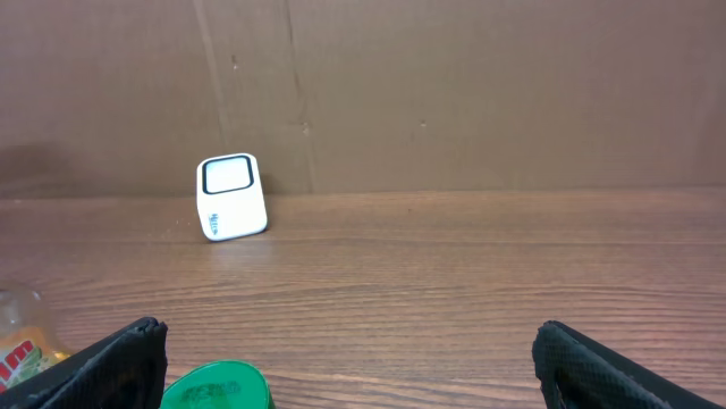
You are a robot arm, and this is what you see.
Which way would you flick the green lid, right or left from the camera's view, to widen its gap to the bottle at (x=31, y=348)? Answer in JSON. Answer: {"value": "right"}
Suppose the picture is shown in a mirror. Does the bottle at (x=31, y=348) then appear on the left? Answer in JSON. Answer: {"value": "no"}
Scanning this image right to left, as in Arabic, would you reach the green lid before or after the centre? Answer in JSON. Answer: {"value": "after"}
